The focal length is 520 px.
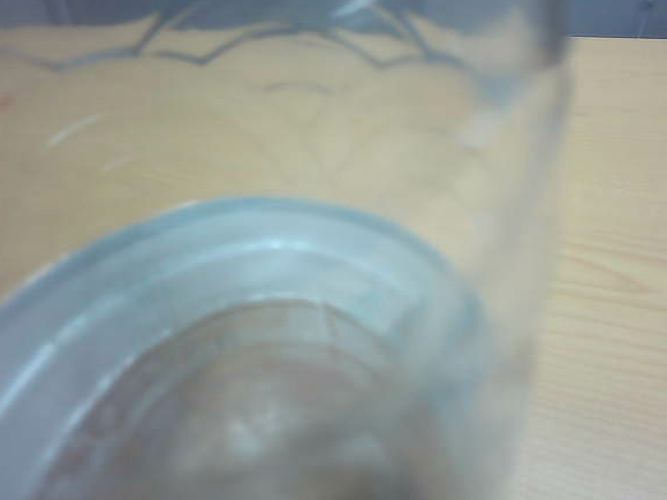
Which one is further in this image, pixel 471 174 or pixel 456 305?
pixel 471 174

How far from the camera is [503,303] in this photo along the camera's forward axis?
0.236 meters

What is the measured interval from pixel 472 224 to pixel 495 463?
14.1 centimetres

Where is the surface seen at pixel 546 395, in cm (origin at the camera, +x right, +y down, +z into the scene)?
(7.9, 5.4, 19.4)

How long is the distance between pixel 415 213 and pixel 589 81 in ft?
0.766

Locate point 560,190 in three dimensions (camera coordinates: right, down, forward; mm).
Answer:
(131, -34, 301)

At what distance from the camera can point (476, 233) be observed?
27.8cm

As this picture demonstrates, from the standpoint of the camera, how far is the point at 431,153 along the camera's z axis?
1.158 ft

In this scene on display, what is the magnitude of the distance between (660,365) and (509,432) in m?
0.068

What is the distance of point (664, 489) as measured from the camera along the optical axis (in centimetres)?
16.2

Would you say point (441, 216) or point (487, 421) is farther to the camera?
point (441, 216)

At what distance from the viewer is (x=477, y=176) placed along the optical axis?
325 millimetres

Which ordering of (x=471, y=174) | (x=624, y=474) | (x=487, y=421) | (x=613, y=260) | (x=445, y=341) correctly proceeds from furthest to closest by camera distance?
(x=471, y=174) → (x=613, y=260) → (x=445, y=341) → (x=487, y=421) → (x=624, y=474)

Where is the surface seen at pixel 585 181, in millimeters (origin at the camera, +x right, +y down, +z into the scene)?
(148, -40, 306)

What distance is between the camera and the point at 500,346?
216mm

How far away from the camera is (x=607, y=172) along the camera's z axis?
31.2 centimetres

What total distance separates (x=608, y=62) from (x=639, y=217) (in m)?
0.239

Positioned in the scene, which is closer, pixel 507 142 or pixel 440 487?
pixel 440 487

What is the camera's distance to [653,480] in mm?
165

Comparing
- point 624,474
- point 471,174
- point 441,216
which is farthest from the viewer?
point 471,174

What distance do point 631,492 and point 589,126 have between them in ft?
0.881

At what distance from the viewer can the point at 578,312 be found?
225 mm

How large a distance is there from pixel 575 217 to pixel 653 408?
0.396 ft
